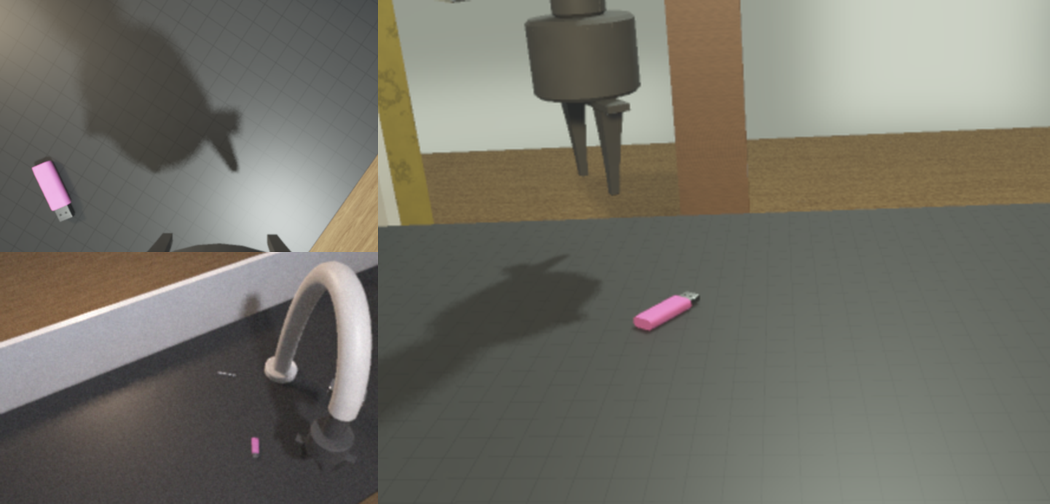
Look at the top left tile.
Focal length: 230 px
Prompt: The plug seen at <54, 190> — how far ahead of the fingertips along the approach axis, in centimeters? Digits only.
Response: 4.8

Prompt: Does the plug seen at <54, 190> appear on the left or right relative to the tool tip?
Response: left

